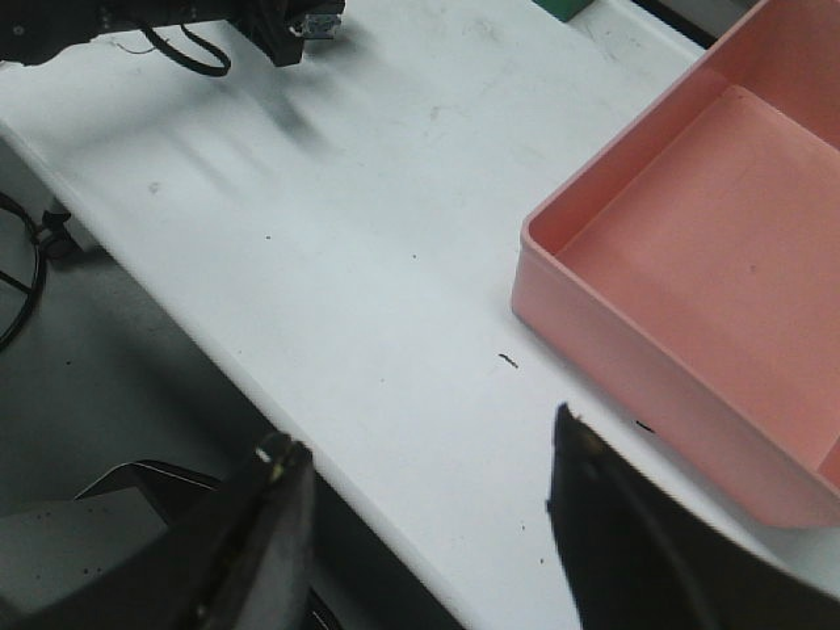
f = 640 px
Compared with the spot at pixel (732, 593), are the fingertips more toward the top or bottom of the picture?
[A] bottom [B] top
[B] top
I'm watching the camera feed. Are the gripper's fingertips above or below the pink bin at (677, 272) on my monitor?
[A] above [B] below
[B] below
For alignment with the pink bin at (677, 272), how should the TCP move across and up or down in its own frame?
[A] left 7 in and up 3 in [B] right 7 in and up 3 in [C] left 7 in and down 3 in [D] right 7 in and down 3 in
[D] right 7 in and down 3 in
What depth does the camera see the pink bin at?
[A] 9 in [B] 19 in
[B] 19 in
